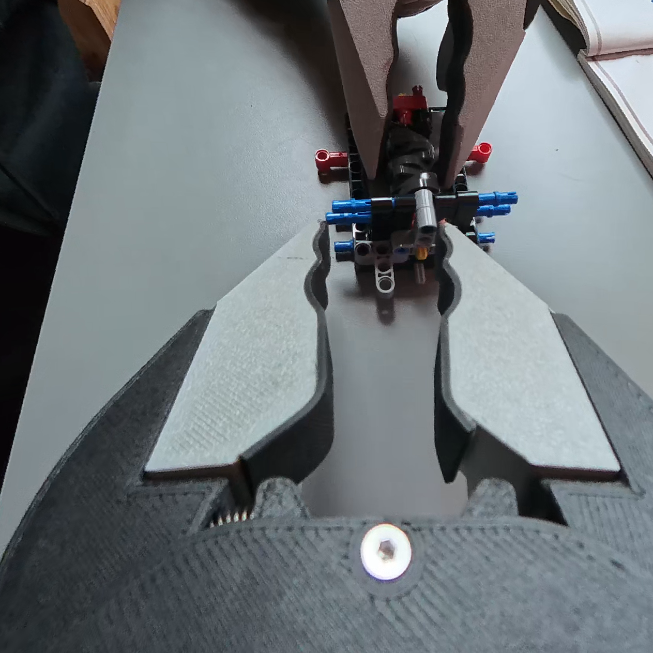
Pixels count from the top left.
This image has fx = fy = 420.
- The spot at pixel [396, 388] closer than 30 cm to the lens? Yes or no?
- yes
- What depth would a depth sensor at the camera report for the spot at pixel [272, 13]?
- 24.4 cm
- Is the spot at pixel [105, 105] more than 30 cm from where the picture was taken? Yes or no?
- no
